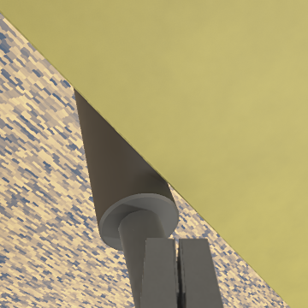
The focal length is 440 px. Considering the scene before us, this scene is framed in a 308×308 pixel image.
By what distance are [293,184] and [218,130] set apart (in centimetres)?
13.8

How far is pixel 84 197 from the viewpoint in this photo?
5.357 ft

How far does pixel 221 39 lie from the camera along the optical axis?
38.3 centimetres

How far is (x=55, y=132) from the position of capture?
1.431 m

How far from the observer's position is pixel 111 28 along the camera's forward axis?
1.164ft

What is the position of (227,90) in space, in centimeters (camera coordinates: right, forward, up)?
(7.0, 41.8, 6.1)

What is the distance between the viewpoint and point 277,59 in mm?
410

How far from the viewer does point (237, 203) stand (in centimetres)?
51.9

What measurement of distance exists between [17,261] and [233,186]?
146.6cm

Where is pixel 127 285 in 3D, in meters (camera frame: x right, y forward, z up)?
(-0.121, 2.016, -0.607)

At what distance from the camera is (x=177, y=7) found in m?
0.357

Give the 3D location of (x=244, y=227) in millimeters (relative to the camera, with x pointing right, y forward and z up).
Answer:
(113, 548, -91)

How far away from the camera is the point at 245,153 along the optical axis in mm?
473

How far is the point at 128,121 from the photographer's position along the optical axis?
0.413m
